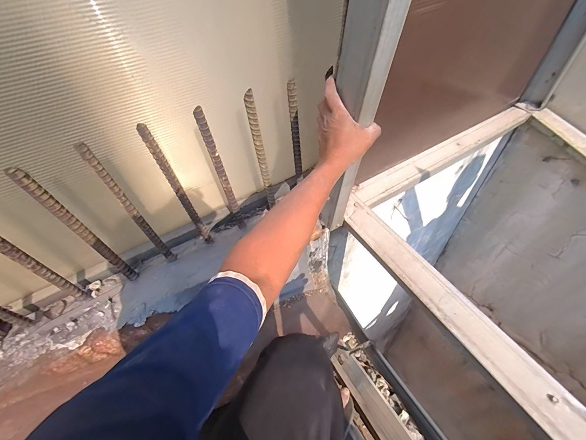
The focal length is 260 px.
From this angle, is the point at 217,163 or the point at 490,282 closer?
the point at 217,163

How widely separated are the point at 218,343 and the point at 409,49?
0.870 meters

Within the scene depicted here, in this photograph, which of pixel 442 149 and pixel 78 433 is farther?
pixel 442 149

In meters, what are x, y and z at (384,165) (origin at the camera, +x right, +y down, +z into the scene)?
(0.288, -0.171, 0.825)

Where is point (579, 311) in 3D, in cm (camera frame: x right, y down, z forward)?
(130.4, 41.4, 119.6)

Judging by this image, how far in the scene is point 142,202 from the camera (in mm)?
648

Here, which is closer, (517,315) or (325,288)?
(325,288)

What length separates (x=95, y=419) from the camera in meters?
0.167

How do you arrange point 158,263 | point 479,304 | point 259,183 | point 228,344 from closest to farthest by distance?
point 228,344
point 158,263
point 259,183
point 479,304

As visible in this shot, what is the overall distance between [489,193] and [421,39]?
946 mm

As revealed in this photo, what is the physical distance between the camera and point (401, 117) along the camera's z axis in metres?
0.829

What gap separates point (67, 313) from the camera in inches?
23.21

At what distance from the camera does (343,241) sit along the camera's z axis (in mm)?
919

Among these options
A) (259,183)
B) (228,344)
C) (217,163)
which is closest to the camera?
(228,344)

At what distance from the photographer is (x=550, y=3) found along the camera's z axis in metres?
0.836

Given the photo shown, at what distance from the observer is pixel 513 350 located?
471 millimetres

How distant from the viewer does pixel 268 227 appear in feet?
1.202

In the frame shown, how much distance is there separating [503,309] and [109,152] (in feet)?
6.604

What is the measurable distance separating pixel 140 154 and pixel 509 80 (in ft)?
4.268

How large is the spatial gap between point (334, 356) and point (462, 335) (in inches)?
16.90

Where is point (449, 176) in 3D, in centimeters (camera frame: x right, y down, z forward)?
(64.6, -18.0, 108.4)

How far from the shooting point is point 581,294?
1.162 m

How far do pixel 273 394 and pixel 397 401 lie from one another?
71.9cm
